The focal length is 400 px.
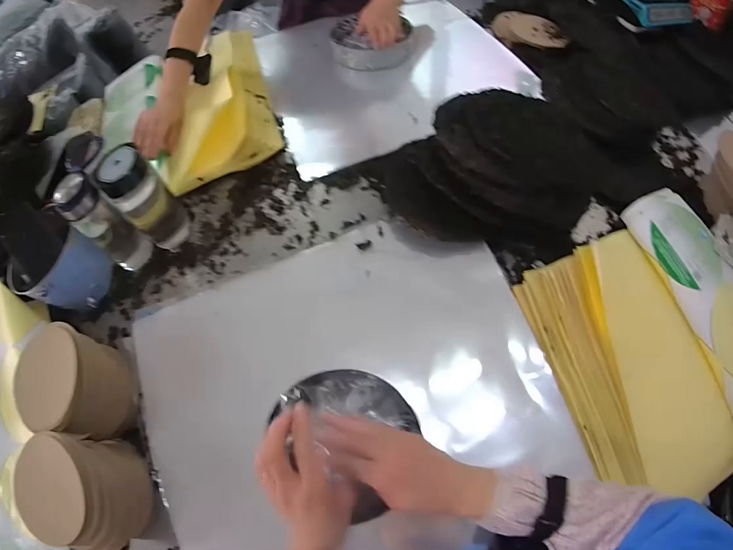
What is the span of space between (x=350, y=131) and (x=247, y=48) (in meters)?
0.49

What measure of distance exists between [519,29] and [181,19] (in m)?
0.74

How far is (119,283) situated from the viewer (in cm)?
57.6

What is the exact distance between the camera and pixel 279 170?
643 millimetres

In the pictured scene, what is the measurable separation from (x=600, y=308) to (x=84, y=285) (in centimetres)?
74.0

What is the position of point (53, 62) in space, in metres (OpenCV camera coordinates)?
(-0.965, -0.683, 0.835)

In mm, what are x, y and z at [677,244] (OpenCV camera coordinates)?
(454, -50, 455)

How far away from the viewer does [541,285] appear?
18.41 inches

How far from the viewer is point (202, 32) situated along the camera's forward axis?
67.0cm

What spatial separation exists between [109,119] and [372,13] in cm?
61.8

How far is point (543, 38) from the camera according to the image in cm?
72.5

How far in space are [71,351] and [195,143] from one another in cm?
40.0

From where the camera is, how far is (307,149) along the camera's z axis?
4.257ft

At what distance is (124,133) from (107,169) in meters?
0.26

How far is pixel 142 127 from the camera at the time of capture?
0.62m

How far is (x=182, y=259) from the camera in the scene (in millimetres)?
584

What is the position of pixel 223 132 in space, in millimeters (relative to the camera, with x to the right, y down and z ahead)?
(-235, -238, 608)

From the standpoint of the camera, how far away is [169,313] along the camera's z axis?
0.55 meters
